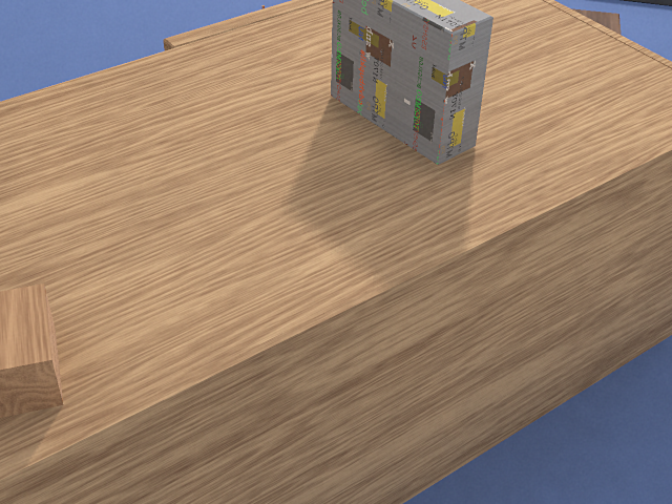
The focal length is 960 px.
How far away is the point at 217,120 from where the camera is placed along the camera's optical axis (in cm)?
52.2

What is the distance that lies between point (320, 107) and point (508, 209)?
12.9cm

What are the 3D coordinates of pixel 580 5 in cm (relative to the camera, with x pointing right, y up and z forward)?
(26.5, 26.7, 103.7)

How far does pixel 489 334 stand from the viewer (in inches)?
19.74

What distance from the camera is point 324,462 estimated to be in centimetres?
47.2

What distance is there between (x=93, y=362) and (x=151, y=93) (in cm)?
20.6

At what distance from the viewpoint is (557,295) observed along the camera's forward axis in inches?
20.59

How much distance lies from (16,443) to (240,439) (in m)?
0.100

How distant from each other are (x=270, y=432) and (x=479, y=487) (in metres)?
0.184

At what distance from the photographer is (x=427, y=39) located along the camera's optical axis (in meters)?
0.459

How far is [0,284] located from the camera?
41.9 cm

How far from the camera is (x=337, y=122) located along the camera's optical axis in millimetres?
523

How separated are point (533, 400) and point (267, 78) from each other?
251 millimetres

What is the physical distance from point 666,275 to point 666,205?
0.071m

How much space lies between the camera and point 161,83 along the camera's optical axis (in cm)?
55.0

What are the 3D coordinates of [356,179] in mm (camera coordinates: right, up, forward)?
(10, 37, 484)

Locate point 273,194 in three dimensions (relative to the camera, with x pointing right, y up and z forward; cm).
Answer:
(-3.1, 2.8, 47.2)

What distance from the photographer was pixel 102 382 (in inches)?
14.86
